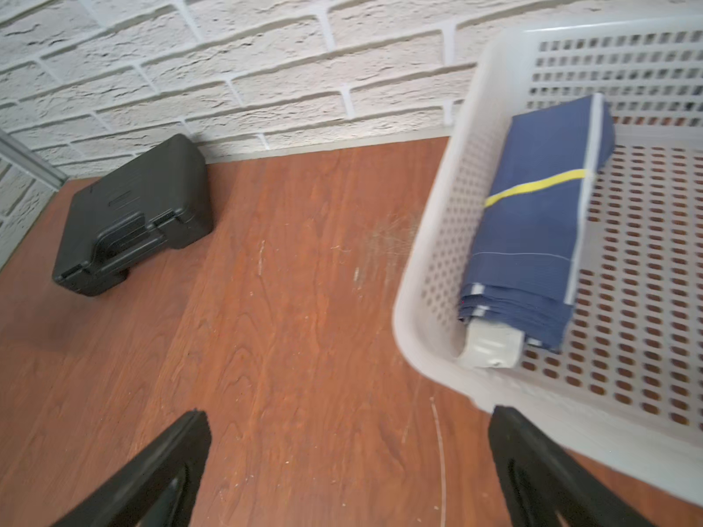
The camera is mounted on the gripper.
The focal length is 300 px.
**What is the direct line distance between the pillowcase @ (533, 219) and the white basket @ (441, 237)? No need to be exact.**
Best guess: 9 cm.

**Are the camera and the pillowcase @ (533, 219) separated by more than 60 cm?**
no

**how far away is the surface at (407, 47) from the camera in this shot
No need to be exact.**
About 36 cm.

